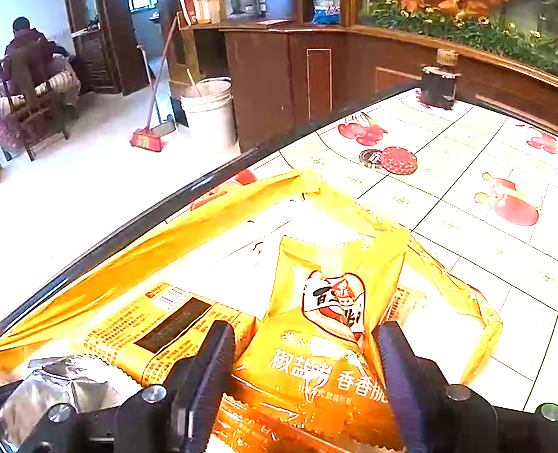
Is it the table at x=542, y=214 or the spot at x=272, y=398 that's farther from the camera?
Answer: The table at x=542, y=214 lies farther out.
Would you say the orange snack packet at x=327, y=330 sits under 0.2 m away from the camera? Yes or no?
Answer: yes
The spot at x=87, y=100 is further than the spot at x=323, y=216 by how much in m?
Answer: Around 3.115 m deeper.
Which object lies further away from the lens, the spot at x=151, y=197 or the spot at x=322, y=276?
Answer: Looks like the spot at x=151, y=197.
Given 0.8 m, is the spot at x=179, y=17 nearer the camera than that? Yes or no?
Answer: no
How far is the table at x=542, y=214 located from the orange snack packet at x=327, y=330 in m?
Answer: Looks like 0.296 m.
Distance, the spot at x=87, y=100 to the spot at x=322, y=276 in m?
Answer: That's roughly 4.264 m.
